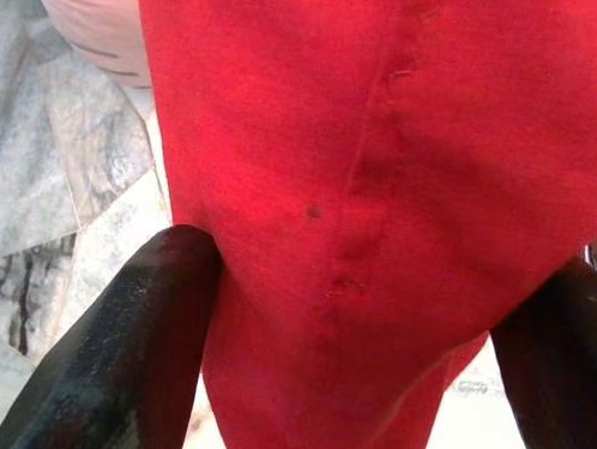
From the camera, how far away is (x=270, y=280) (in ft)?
0.236

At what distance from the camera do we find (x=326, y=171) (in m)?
0.062

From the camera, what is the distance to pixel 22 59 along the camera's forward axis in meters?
0.766

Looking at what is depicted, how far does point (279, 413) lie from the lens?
90 mm

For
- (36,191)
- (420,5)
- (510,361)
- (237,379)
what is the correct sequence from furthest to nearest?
(36,191) > (237,379) > (510,361) > (420,5)

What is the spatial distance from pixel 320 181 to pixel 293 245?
0.39 inches

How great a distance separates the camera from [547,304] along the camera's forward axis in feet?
0.210

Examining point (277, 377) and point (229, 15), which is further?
point (277, 377)

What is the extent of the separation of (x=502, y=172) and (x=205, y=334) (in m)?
0.055

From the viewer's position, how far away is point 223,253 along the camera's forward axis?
8.1cm

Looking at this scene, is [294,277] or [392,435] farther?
[392,435]

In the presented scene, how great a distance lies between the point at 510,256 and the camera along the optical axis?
6.2 cm

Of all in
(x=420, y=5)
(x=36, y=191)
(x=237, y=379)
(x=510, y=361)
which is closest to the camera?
(x=420, y=5)

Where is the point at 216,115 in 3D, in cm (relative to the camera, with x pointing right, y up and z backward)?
(-1.2, 1.6, -7.1)

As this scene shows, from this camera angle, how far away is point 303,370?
0.249 ft

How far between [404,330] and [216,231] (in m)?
0.034

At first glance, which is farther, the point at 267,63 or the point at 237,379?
the point at 237,379

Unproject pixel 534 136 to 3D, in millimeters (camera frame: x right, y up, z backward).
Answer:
(27, 10, -55)

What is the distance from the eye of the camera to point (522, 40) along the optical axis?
2.09 inches

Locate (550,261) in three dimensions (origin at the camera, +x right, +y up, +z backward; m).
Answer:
(0.033, -0.005, -0.063)

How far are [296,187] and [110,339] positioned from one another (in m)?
0.030

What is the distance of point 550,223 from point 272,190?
36 millimetres

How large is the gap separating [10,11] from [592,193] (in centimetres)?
93.5
